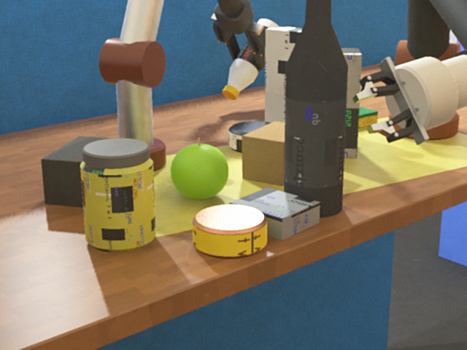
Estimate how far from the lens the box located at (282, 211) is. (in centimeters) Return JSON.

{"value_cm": 91.8}

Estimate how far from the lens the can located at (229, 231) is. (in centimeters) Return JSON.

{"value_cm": 84.8}

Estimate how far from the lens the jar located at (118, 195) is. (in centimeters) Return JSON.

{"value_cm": 85.0}

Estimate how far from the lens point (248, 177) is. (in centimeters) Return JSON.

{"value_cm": 111.7}

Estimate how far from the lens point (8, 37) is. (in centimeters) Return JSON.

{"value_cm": 133.9}

